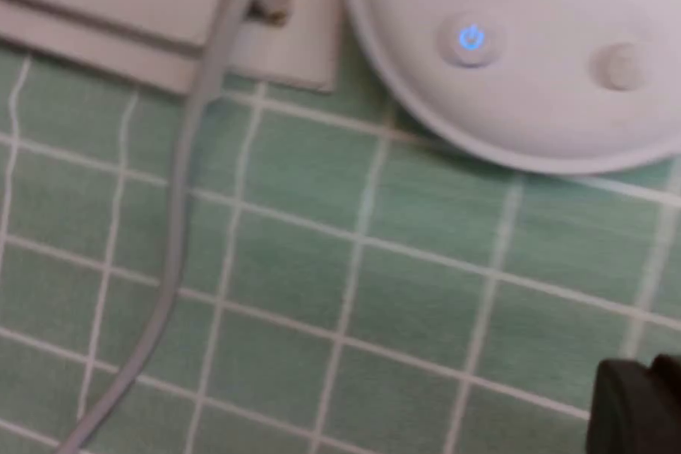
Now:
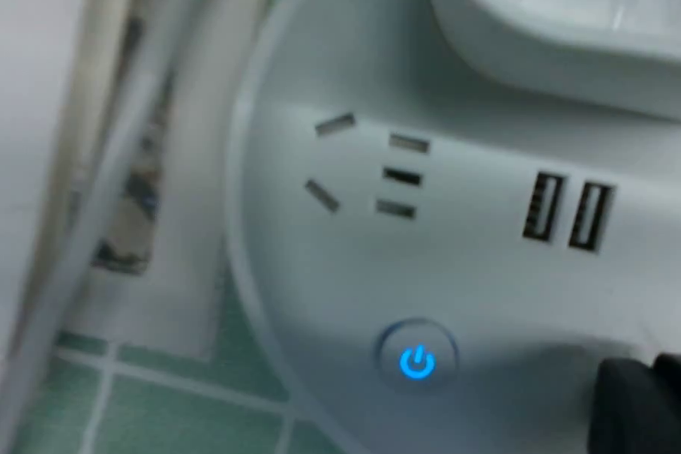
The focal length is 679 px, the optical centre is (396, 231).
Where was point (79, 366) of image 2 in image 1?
[237, 103]
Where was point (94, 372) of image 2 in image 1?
[248, 107]
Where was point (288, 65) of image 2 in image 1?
out of view
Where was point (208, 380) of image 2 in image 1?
[327, 108]
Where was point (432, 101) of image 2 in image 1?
out of view
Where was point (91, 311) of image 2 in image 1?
[249, 54]
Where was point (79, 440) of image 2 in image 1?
[237, 156]
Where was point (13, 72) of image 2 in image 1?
out of view
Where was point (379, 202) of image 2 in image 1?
out of view
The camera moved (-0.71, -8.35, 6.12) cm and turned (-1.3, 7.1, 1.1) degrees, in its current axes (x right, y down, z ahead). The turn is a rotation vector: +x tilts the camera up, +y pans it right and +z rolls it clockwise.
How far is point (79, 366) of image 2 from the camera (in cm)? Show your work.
Match in image 1: (237, 103)
Lens distortion: small
With the camera's turn undone = (237, 103) rotated by (1.3, -7.1, -1.1) degrees = (141, 86)
Shift in y = 86 − 366 = -280 px
Pixels from centre = 86 − 231 = -145 px
Depth = (focal length × move down − pixels from centre × move ahead) / shift = (679 × (-8.35) − (-145) × 6.12) / (-280) = (-5669.65 − (-887.4)) / (-280) = -4782.25 / (-280) = 17.1 cm
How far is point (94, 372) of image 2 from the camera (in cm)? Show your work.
Match in image 1: (248, 107)
Lens distortion: small
With the camera's turn undone = (248, 107) rotated by (1.3, -7.1, -1.1) degrees = (153, 90)
Shift in y = 90 − 372 = -282 px
Pixels from centre = 90 − 231 = -141 px
Depth = (focal length × move down − pixels from centre × move ahead) / shift = (679 × (-8.35) − (-141) × 6.12) / (-282) = (-5669.65 − (-862.92)) / (-282) = -4806.73 / (-282) = 17.0 cm
